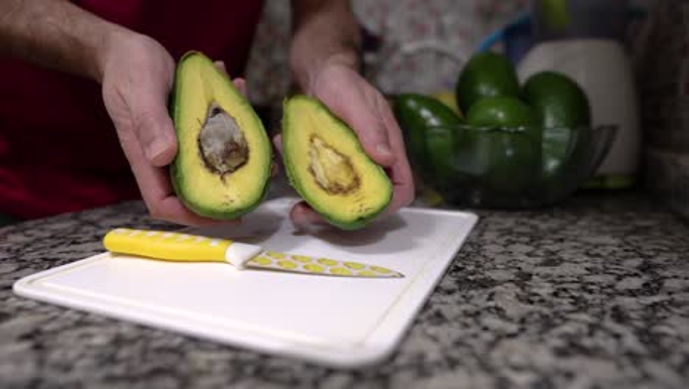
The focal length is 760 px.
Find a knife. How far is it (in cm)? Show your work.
Pixel: (230, 255)
Edge pixels: (103, 237), (404, 276)
Span in the image = √((404 − 103)² + (276 − 237)²) = 304 px
Physical span ≈ 23.1 cm
Depth = focal length × physical span ÷ span in the image = 760 × 23.1 ÷ 304 = 57.8 cm
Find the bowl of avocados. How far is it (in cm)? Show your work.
Pixel: (504, 137)
Edge pixels: (404, 131), (610, 140)
Span in the image = √((610 − 404)² + (140 − 131)²) = 206 px
Physical span ≈ 21.9 cm
Depth = focal length × physical span ÷ span in the image = 760 × 21.9 ÷ 206 = 80.8 cm
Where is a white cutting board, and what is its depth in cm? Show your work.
Pixel: (270, 292)
Edge pixels: (18, 292), (442, 274)
Span in the image = √((442 − 18)² + (292 − 274)²) = 424 px
Physical span ≈ 29.6 cm
Depth = focal length × physical span ÷ span in the image = 760 × 29.6 ÷ 424 = 53.1 cm
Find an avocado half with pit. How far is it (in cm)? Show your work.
Pixel: (217, 142)
Edge pixels: (195, 52), (234, 217)
Span in the image = √((234 − 195)² + (217 − 52)²) = 170 px
Physical span ≈ 13.7 cm
Depth = focal length × physical span ÷ span in the image = 760 × 13.7 ÷ 170 = 61.2 cm
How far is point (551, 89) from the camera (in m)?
0.825
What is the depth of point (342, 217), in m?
0.600
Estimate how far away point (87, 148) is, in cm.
89.2
